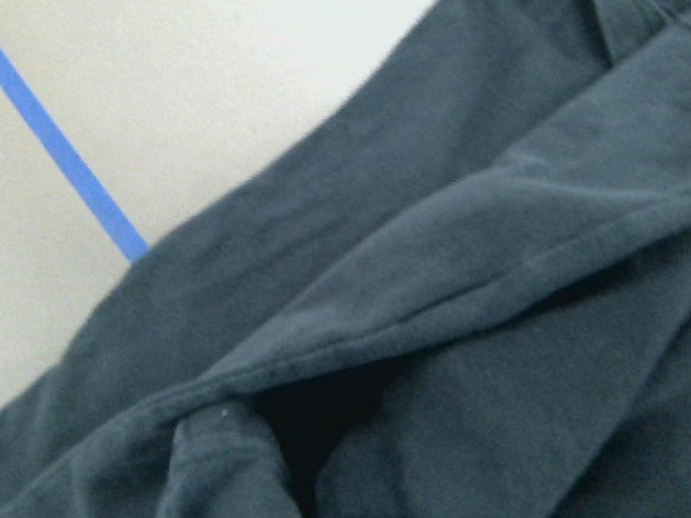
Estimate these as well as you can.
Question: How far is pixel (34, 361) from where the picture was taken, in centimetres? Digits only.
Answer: 22.3

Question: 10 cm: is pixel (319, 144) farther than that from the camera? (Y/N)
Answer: Y.

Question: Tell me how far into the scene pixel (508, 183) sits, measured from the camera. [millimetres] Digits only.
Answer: 179

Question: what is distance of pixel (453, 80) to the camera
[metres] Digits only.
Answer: 0.209

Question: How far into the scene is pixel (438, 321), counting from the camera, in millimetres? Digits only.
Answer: 167

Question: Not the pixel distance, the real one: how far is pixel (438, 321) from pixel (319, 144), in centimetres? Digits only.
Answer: 8.3

